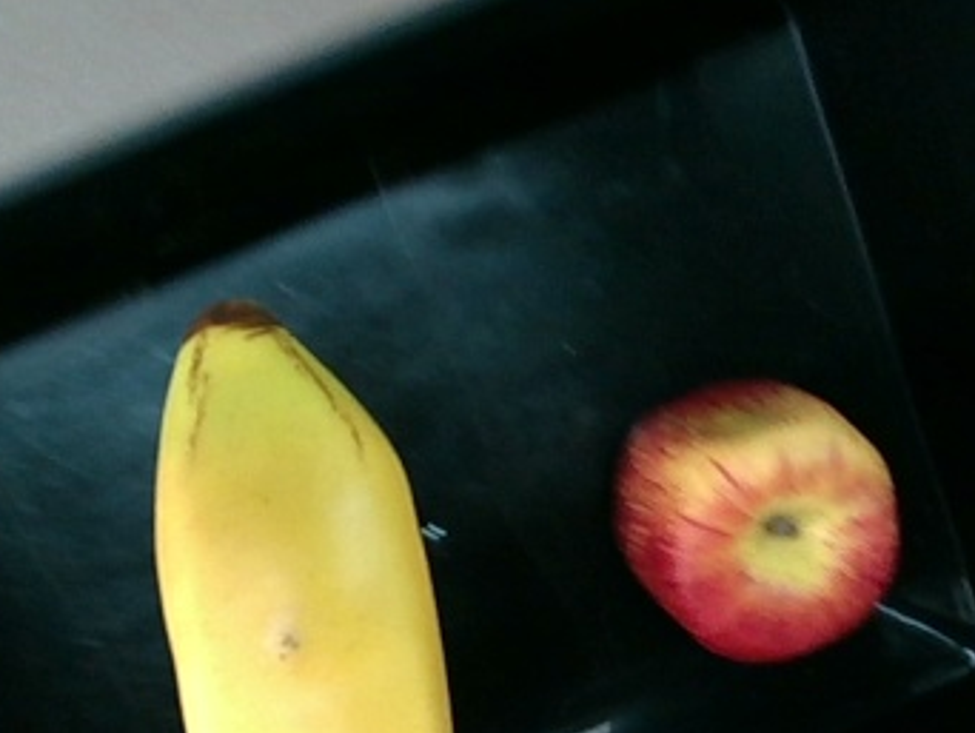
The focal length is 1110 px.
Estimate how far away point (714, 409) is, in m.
0.29
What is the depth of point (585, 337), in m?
0.32
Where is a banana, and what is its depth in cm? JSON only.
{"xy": [295, 586], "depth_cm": 13.2}
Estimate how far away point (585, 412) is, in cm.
32.6
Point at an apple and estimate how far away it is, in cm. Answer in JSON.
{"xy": [759, 529], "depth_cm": 26.9}
